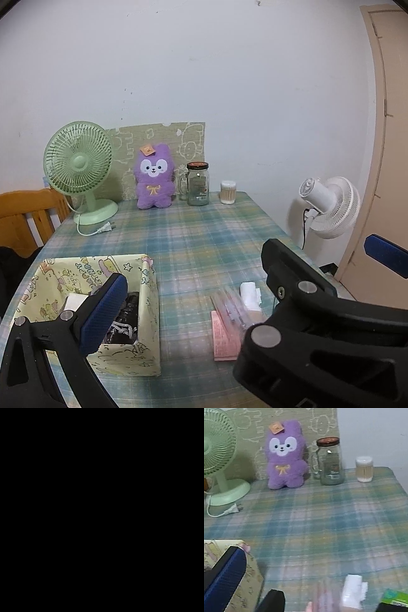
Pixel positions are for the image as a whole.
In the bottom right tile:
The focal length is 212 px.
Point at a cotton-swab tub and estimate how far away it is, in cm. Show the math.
Pixel: (364, 469)
Endpoints: (364, 456), (364, 482)
Apparent size = 482 - 456 = 26 px
True size: about 8.2 cm
Depth = focal length * true size / apparent size = 212 * 8.2 / 26 = 66.9 cm
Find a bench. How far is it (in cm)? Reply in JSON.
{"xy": [334, 520], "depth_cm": 49.7}
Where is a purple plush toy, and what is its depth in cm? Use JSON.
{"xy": [286, 457], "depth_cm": 64.4}
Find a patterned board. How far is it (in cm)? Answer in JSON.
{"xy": [314, 414], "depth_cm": 68.3}
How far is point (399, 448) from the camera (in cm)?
74.5
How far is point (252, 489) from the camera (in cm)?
70.0
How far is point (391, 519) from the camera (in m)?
0.474
